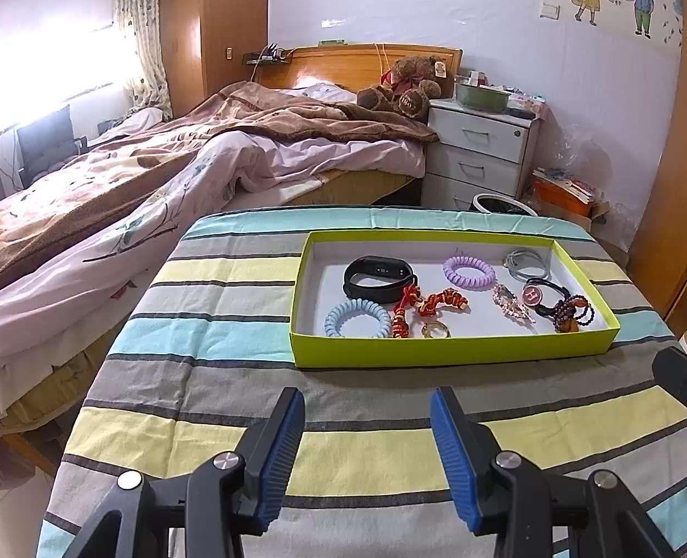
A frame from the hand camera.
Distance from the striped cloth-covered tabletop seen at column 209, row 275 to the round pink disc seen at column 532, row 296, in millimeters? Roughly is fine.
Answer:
329 mm
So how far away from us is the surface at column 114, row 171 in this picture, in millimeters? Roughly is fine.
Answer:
996 mm
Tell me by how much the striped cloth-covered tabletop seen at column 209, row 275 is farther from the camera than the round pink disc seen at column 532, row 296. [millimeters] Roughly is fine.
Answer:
53 mm
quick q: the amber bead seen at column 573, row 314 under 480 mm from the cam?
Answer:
Yes
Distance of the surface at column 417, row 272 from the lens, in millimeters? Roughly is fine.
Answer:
336 mm
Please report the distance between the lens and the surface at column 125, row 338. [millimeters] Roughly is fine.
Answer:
264 mm
